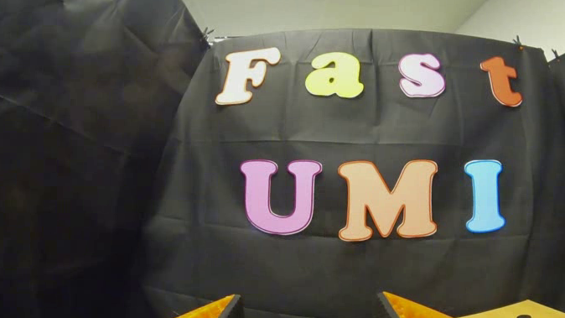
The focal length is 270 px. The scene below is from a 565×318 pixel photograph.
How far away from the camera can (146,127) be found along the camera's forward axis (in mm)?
866

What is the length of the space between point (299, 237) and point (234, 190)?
0.30 m

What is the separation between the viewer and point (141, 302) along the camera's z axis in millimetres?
796

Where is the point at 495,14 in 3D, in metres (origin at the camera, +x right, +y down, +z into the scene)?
(1.551, -1.295, 1.220)

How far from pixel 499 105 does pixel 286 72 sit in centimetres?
87.0

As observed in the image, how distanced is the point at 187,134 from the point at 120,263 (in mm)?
642

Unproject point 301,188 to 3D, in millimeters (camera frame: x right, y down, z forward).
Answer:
(62, 110, 869)

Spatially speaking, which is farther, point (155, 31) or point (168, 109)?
point (168, 109)

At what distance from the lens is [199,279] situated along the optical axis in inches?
33.80

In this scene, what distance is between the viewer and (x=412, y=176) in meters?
0.77

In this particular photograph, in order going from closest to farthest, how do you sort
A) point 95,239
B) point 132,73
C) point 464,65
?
point 95,239, point 132,73, point 464,65

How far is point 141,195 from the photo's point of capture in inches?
34.72

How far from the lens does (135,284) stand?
81.0 centimetres

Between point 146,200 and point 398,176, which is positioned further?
point 146,200

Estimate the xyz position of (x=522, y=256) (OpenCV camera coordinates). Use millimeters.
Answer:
(830, 383, 578)

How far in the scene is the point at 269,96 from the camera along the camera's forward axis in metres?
1.03

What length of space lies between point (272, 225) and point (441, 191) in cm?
57.8

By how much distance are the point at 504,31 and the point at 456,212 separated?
1.74 metres

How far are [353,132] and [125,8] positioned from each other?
0.89 m

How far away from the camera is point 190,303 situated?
826mm

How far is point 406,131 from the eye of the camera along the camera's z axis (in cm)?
82.1

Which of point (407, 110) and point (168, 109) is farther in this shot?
point (168, 109)

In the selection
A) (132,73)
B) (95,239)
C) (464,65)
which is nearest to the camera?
(95,239)
